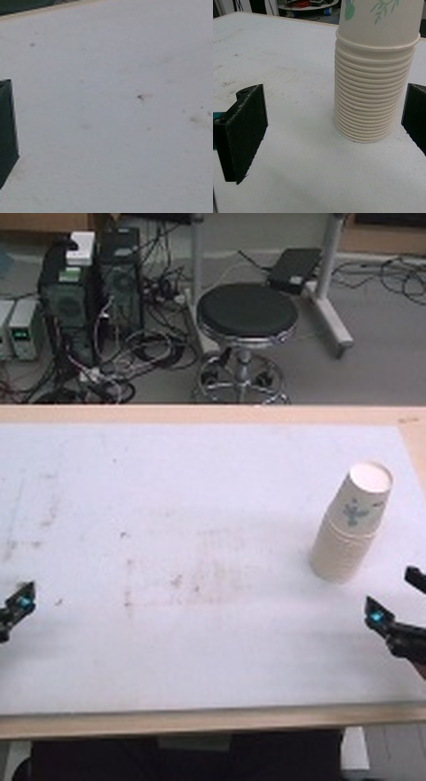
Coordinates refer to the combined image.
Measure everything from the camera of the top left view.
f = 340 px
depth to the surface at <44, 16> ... 45.7 cm
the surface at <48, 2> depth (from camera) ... 120.4 cm
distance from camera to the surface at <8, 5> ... 115.6 cm
